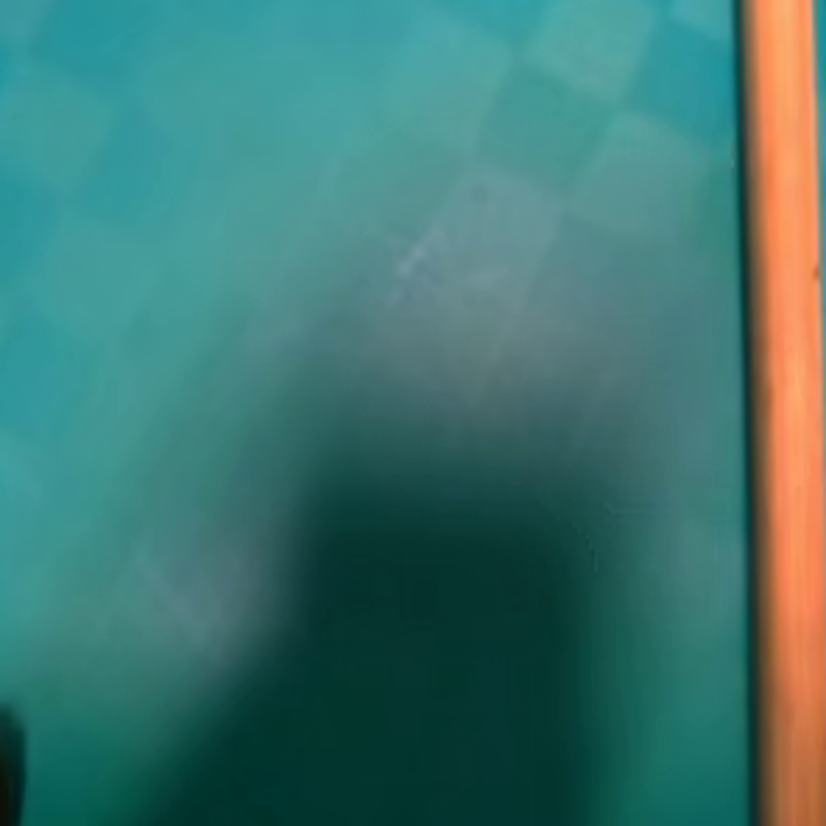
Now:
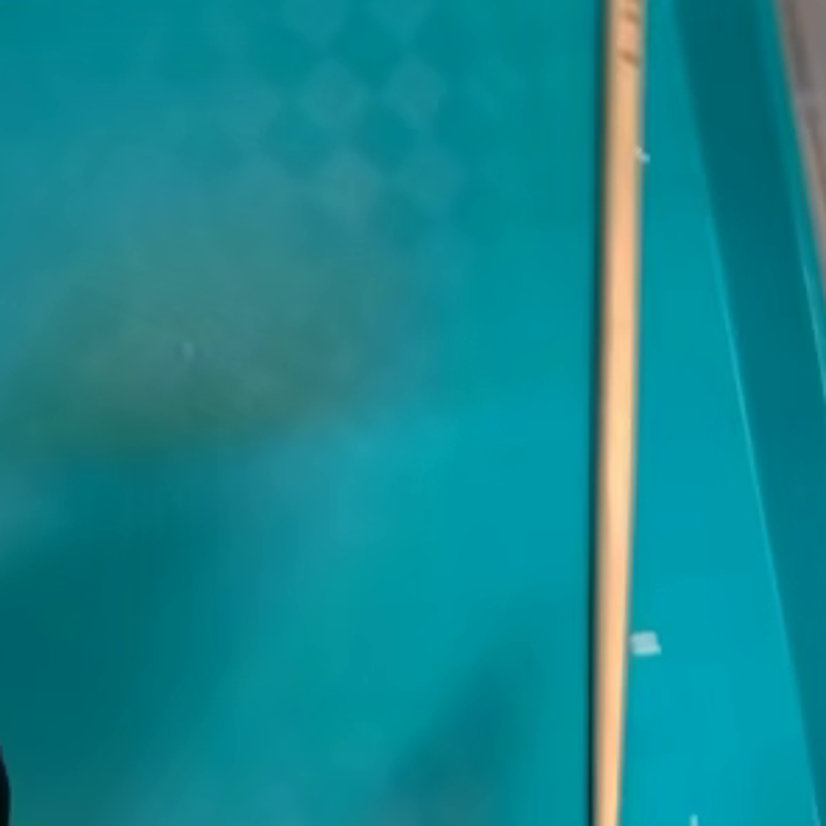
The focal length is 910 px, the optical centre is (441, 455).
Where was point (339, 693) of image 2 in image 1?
out of view
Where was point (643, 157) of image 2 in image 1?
out of view
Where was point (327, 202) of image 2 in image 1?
[357, 465]
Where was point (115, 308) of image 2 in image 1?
[21, 718]
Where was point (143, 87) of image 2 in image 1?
[24, 336]
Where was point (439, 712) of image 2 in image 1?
out of view
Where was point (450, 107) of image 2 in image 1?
[562, 242]
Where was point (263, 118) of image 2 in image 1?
[228, 341]
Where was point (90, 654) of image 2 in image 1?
out of view
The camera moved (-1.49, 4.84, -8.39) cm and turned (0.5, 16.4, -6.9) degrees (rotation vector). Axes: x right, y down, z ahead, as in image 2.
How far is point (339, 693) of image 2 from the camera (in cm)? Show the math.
Match in image 1: out of view, so can't triangulate
Depth ≈ 17.4 cm
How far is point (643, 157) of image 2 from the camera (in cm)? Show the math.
Match in image 1: out of view, so can't triangulate
Depth ≈ 19.9 cm
